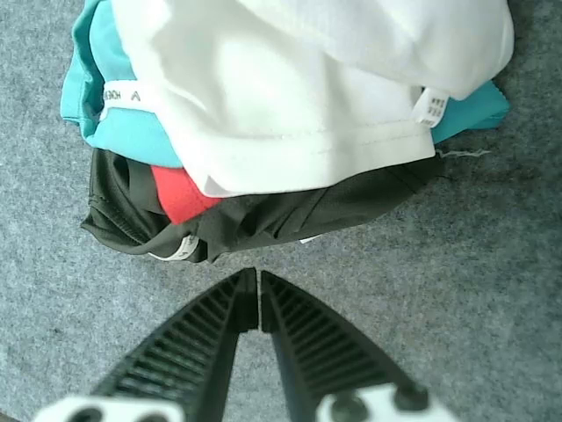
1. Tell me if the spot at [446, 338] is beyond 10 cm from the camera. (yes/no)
yes
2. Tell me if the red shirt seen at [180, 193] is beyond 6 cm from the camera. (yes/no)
yes
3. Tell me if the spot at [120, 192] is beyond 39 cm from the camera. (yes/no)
no
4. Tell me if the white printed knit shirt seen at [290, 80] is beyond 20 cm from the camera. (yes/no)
no
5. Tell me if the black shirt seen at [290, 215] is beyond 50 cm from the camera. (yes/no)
no
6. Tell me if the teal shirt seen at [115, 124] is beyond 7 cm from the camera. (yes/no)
yes
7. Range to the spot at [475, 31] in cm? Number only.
12.3
